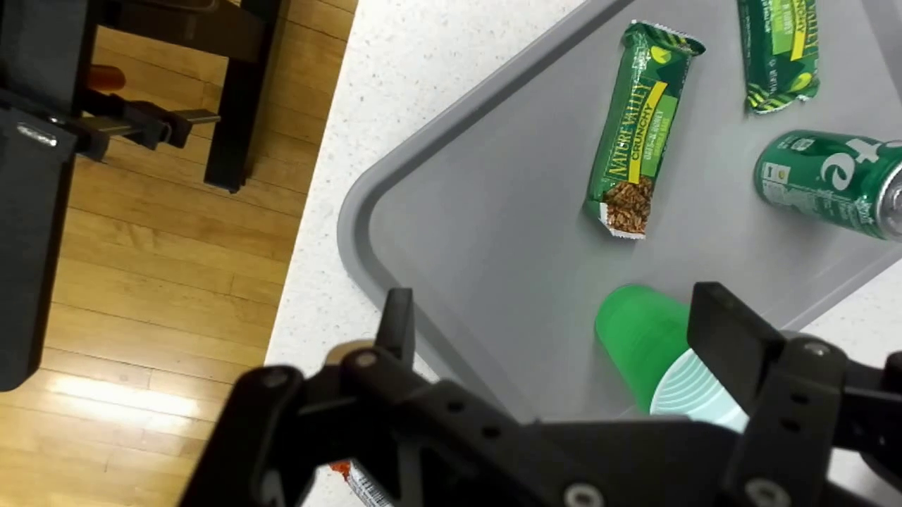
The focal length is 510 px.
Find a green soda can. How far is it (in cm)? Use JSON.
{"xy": [818, 180], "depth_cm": 32.0}
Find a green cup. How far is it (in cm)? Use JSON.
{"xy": [635, 334], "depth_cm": 33.8}
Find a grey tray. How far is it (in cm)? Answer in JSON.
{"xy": [480, 212], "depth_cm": 36.2}
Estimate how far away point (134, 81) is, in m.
1.091
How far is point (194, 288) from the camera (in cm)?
122.9
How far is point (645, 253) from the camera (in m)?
0.388
